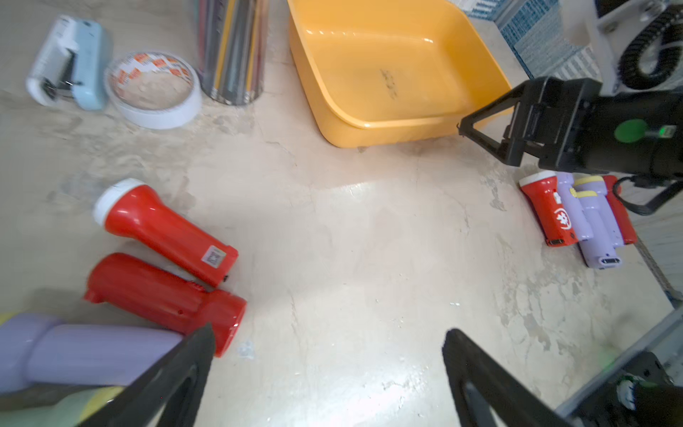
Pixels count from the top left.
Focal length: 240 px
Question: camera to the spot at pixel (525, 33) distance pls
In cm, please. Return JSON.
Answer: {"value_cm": 64.1}

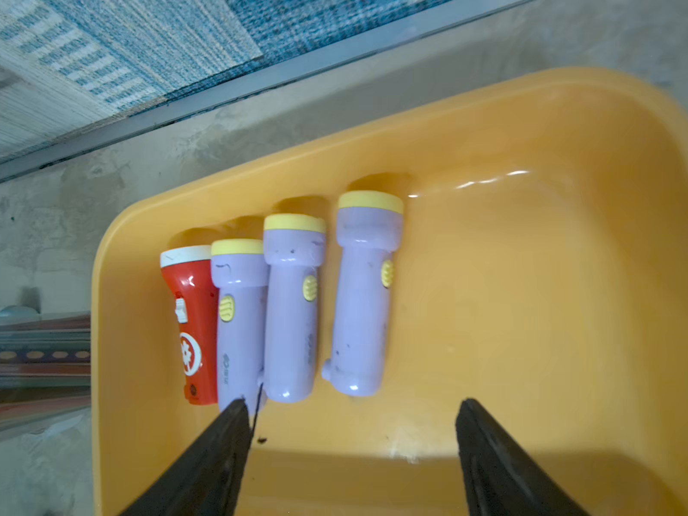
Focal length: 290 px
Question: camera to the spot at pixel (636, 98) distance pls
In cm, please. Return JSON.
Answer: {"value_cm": 11.6}

